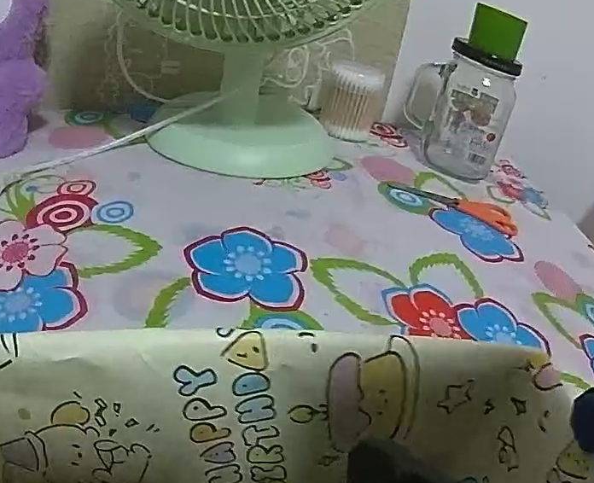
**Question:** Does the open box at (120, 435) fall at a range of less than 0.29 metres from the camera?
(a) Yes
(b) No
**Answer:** a

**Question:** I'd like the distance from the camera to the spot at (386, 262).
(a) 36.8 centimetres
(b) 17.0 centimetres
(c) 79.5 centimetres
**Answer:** a

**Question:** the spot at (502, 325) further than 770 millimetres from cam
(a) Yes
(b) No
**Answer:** b

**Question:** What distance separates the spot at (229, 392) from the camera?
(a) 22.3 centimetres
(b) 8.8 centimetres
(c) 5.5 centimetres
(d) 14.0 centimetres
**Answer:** d

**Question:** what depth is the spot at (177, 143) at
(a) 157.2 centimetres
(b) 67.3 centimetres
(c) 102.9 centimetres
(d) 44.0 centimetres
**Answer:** d

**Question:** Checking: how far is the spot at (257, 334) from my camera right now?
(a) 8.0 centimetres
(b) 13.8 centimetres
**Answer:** b

